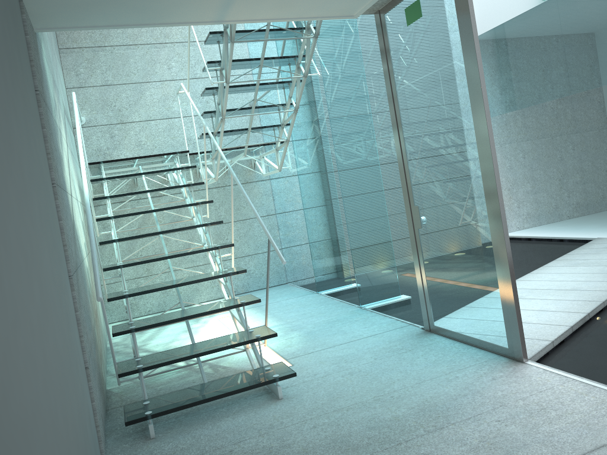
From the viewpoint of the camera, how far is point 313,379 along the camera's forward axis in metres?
2.83

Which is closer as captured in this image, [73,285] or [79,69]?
[73,285]

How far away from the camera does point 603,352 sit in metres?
2.69

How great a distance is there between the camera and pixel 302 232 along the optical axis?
5265 mm

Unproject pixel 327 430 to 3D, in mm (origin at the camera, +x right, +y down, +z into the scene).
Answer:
(101, 927, 2202)

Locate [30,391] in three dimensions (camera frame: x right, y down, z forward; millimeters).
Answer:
(-543, 362, 1045)

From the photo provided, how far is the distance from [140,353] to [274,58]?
2506 millimetres

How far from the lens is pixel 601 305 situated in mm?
3317

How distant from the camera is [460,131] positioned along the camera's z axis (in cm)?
274

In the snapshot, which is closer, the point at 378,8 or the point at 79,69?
the point at 378,8

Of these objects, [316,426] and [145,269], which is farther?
[145,269]

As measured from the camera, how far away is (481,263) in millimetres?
2761

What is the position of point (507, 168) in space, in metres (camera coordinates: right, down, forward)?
(2.79, -0.56, 7.19)

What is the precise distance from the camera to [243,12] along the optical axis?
281 centimetres

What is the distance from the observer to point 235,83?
589cm

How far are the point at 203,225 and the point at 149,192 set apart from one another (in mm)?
664

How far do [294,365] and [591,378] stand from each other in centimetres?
155

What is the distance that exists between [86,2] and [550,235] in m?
5.78

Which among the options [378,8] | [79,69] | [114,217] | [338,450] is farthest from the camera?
[79,69]

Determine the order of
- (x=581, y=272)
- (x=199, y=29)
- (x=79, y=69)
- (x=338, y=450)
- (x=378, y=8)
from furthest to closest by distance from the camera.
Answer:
1. (x=199, y=29)
2. (x=79, y=69)
3. (x=581, y=272)
4. (x=378, y=8)
5. (x=338, y=450)

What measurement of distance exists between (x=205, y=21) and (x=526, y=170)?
5.77 metres

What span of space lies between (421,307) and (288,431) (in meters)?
1.43

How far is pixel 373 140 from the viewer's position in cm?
362
